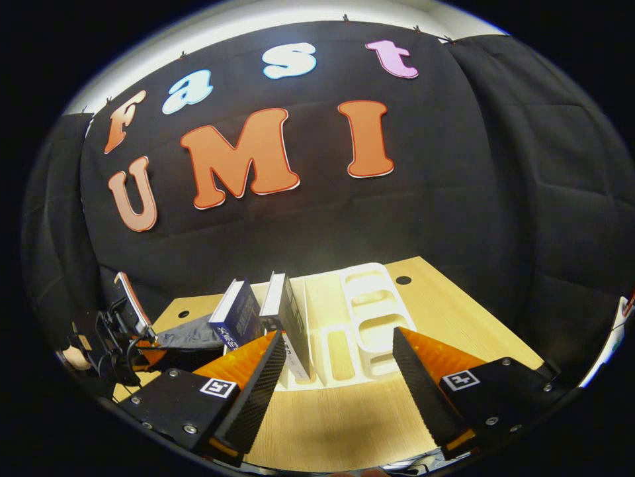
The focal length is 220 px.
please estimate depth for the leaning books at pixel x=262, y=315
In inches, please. roughly 11.6 inches
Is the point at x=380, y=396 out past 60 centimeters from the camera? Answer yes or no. no
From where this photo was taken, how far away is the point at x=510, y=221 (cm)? roughly 66.2 centimeters
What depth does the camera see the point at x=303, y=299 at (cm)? roughly 50.7 centimeters
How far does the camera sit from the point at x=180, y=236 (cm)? roughly 67.4 centimeters
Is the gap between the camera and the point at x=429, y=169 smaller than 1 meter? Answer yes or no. yes
